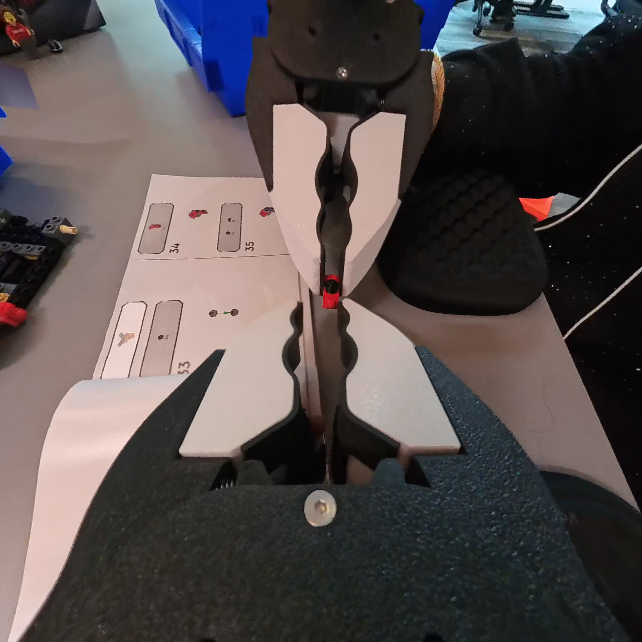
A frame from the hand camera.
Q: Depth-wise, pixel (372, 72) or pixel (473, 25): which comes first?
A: pixel (372, 72)
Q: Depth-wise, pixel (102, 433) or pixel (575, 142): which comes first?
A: pixel (102, 433)
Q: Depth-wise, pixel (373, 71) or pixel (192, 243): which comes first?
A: pixel (373, 71)
